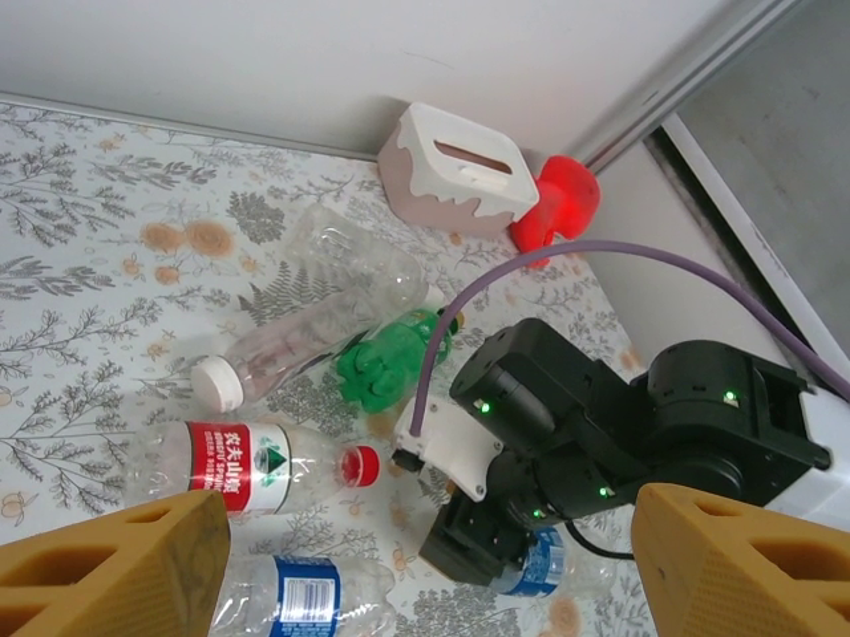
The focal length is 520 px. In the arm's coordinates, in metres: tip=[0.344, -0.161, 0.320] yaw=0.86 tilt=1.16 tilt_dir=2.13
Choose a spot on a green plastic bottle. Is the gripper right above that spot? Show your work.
Green plastic bottle: pixel (379, 368)
Going straight down, the gripper lands: below the picture
Gap right in the picture ≈ 0.126 m
Gap up in the picture ≈ 0.203 m
Picture right, in the arm's axes = (cos(yaw), sin(yaw)) = (cos(0.86), sin(0.86)) = (0.652, 0.758)
Picture up, in the arm's axes = (-sin(yaw), cos(yaw)) = (-0.758, 0.652)
Move = gap right × picture right + gap up × picture up = 0.126 × (0.652, 0.758) + 0.203 × (-0.758, 0.652) = (-0.072, 0.228) m
New position = tip + move = (0.344, -0.161) + (-0.072, 0.228) = (0.272, 0.067) m
Length of the move = √((-0.072)² + 0.228²) = 0.239 m
Lined up (within 0.02 m)? 0.239 ≥ 0.02, so no
